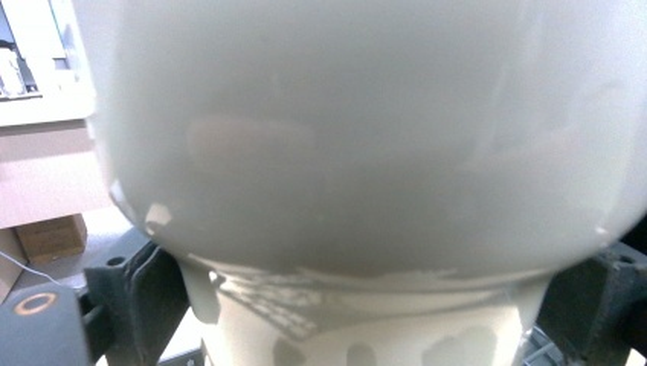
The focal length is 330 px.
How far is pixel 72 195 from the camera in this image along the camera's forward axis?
4.050 feet

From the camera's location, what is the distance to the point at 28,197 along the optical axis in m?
1.176

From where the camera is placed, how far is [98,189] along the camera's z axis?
4.149ft

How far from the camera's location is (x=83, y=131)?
1.171 meters

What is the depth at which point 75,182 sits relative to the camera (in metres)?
1.221

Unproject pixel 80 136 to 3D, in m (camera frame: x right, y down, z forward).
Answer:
(-0.864, -0.164, 1.172)

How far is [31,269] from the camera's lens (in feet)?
4.837

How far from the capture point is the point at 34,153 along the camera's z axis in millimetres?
1132

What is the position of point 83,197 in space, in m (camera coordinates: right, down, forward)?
(-0.912, 0.059, 1.253)

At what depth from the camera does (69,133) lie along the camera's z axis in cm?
115.4

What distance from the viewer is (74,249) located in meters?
1.603
